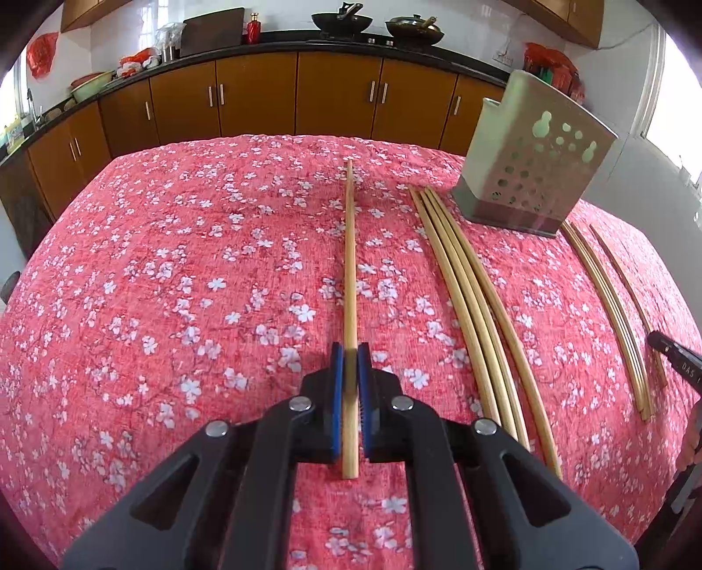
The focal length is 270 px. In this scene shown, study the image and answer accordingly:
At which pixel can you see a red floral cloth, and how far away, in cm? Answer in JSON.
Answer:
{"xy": [176, 285], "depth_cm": 14.4}

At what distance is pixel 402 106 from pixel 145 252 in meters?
1.31

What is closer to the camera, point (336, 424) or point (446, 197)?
point (336, 424)

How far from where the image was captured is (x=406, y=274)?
17.0cm

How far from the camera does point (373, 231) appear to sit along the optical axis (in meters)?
0.19

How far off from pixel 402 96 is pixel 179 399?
137.6 centimetres

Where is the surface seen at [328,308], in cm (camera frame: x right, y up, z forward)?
(-1.2, -1.2, 14.7)

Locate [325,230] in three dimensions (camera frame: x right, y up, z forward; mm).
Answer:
(-17, 39, 188)

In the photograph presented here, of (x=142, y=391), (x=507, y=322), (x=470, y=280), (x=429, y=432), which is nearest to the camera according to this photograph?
(x=429, y=432)

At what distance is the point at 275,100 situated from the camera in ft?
3.27

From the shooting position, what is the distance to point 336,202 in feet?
0.69

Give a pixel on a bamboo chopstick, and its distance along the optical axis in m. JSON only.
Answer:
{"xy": [350, 263], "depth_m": 0.165}

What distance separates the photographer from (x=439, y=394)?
12.2cm

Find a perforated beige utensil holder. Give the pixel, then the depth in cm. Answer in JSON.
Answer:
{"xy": [532, 162], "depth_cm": 16.8}

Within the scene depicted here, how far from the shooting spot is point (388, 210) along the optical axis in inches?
8.40

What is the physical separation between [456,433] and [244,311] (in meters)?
0.12

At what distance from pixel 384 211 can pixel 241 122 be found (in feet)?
4.08

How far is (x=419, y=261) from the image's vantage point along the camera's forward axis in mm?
179

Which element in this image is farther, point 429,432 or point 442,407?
point 442,407

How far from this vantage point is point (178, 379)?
109 millimetres
